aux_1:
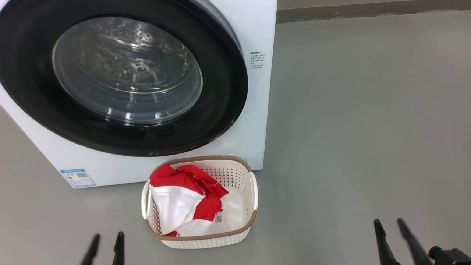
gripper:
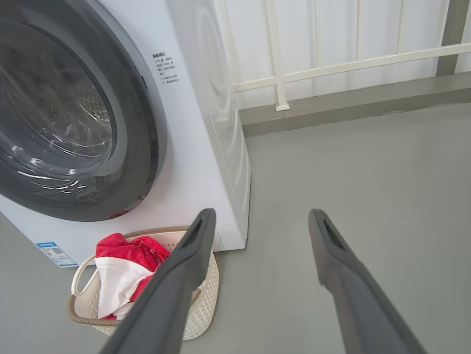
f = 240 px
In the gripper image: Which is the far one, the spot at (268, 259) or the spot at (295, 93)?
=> the spot at (295, 93)
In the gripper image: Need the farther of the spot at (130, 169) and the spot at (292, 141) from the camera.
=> the spot at (292, 141)
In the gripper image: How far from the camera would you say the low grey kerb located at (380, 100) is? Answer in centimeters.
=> around 115.4 cm
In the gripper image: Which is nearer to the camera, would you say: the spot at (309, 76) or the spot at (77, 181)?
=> the spot at (77, 181)
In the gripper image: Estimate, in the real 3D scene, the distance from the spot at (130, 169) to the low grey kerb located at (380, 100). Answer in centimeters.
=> around 118.4 cm
